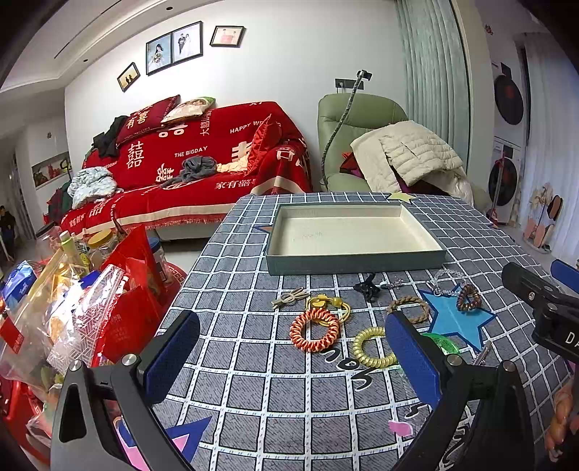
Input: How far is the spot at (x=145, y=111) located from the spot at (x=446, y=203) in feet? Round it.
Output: 8
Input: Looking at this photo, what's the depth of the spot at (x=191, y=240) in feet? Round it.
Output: 5
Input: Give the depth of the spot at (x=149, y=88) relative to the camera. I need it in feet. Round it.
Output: 5
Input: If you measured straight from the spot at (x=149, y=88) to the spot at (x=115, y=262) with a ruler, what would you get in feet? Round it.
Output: 7
